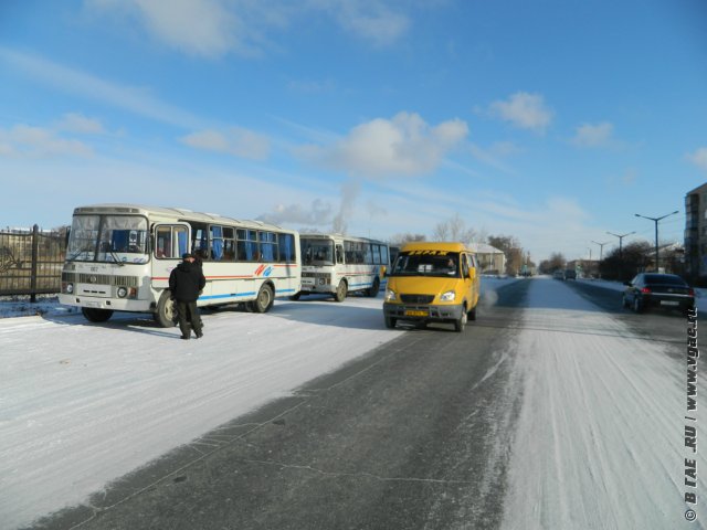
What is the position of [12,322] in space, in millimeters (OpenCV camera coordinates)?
(-7908, 1346, 11398)

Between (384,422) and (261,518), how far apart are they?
2.19 m

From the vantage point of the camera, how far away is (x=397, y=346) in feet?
32.7

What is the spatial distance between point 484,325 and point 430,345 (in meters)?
3.99

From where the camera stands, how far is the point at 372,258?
1016 inches

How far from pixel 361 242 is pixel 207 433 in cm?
1965

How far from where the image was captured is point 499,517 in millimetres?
3270

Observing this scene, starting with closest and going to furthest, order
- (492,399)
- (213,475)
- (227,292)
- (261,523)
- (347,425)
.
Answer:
(261,523) → (213,475) → (347,425) → (492,399) → (227,292)

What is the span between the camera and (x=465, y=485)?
374 cm

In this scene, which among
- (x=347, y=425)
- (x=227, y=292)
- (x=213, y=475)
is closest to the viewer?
(x=213, y=475)

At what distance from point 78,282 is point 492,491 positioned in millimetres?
10525

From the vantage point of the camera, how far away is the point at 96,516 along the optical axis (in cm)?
323

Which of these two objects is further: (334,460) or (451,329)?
(451,329)

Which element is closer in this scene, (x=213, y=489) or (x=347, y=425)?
(x=213, y=489)

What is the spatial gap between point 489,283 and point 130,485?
52.2 meters

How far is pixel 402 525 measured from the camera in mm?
3176

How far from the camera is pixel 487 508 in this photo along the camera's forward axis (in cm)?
339

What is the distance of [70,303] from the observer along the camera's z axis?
443 inches

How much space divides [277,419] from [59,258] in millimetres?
14498

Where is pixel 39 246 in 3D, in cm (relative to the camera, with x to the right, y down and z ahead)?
(-993, -58, 1552)

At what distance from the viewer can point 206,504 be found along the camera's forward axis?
341 cm

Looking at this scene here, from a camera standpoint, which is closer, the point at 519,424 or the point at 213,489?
the point at 213,489

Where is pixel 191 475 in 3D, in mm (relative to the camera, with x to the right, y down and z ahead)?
(-1270, 1652, 3855)
